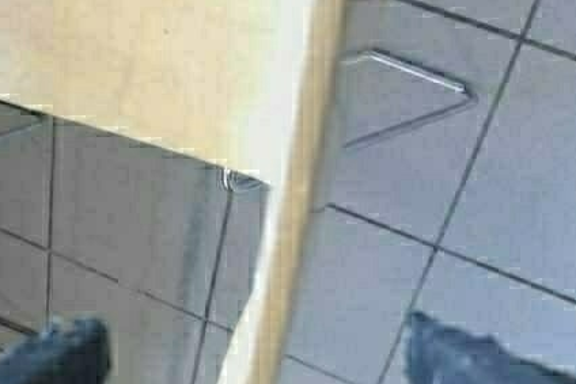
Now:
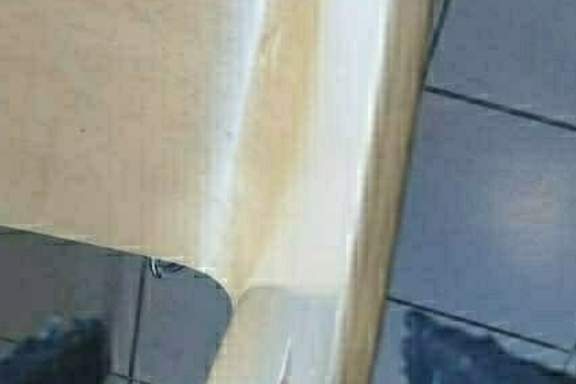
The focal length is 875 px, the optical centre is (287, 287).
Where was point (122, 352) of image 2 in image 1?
[200, 288]
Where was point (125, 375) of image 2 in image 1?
[201, 315]
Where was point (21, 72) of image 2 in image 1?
out of view
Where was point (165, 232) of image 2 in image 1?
[239, 141]
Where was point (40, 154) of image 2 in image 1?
[124, 52]
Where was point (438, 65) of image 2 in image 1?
[541, 17]
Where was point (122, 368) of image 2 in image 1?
[199, 307]
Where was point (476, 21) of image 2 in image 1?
out of view
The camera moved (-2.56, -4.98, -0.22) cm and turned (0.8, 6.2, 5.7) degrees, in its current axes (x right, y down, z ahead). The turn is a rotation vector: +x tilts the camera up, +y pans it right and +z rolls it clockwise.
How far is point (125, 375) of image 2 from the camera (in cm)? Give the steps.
Match in image 1: (201, 315)
Lens distortion: small
With the camera's turn undone = (201, 315) rotated by (-0.8, -6.2, -5.7) degrees = (108, 341)
Shift in y = 341 − 375 = -34 px
Pixels from centre = 341 − 287 = 54 px
Depth = (focal length × move down − pixels from centre × move ahead) / shift = (875 × (-4.98) − 54 × (-0.22)) / (-34) = (-4357.5 − (-11.88)) / (-34) = -4345.62 / (-34) = 127.8 cm
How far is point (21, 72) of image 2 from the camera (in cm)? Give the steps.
Match in image 1: out of view, so can't triangulate
Depth ≈ 57.4 cm
